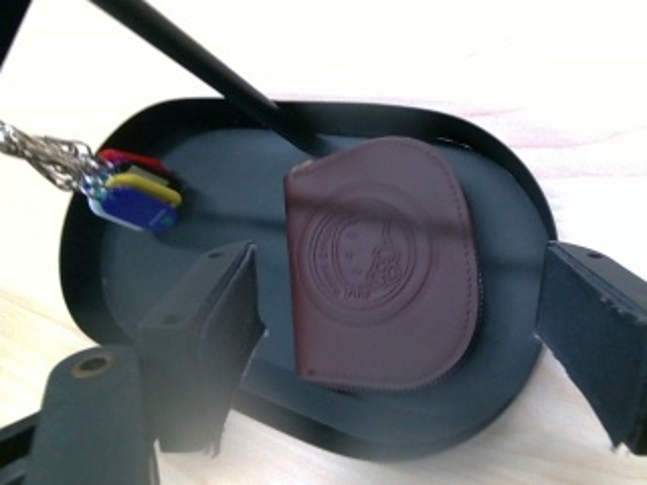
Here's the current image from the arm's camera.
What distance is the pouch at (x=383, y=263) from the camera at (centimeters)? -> 18.5 cm.
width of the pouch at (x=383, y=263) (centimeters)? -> 8.3 cm.
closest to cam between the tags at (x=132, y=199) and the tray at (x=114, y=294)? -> The tags.
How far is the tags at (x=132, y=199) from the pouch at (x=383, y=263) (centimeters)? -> 15.6 cm.
